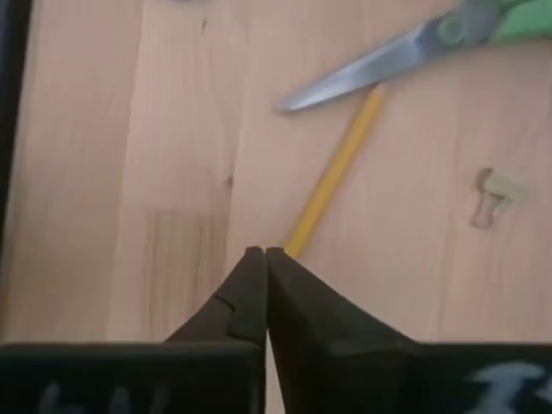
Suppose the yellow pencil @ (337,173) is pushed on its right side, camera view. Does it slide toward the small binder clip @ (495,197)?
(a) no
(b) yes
(a) no
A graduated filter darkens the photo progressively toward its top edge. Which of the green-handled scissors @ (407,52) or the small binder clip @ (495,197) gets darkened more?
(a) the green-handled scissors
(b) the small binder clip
(a) the green-handled scissors
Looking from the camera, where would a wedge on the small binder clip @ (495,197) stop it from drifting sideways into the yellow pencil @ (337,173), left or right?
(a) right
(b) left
(b) left
